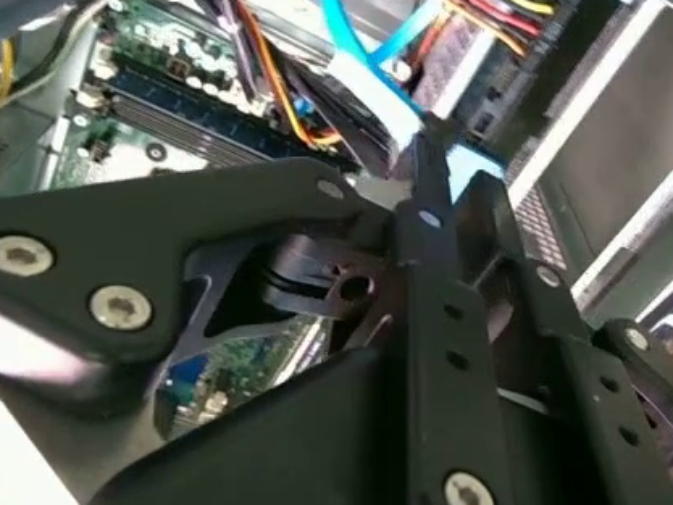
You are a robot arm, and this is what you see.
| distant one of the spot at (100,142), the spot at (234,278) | The spot at (100,142) |
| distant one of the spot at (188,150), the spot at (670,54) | The spot at (188,150) |
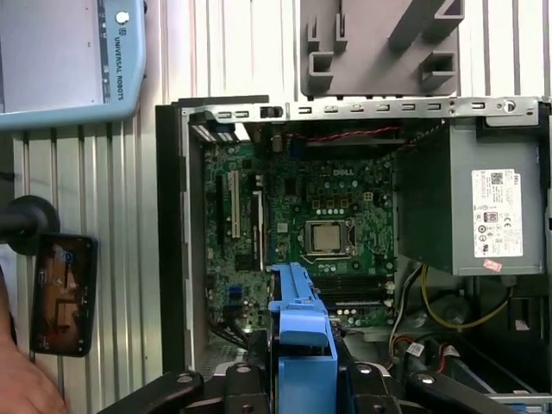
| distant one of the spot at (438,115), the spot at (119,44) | The spot at (119,44) |
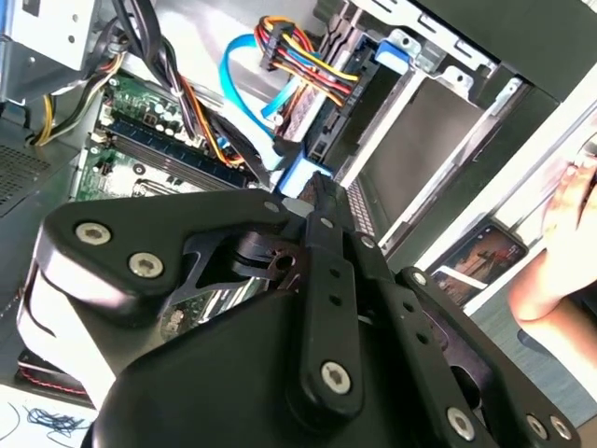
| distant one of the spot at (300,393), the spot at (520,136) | The spot at (520,136) |
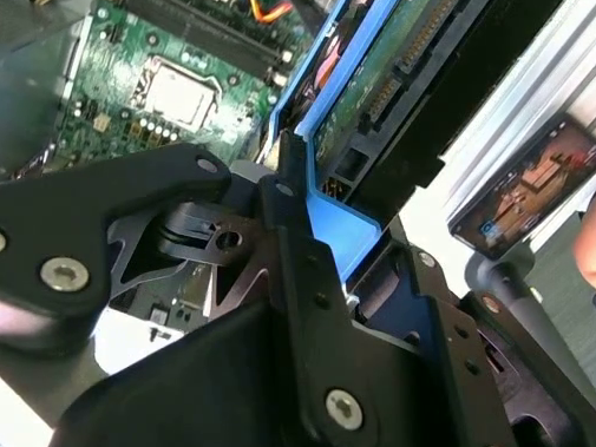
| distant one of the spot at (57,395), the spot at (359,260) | The spot at (359,260) |
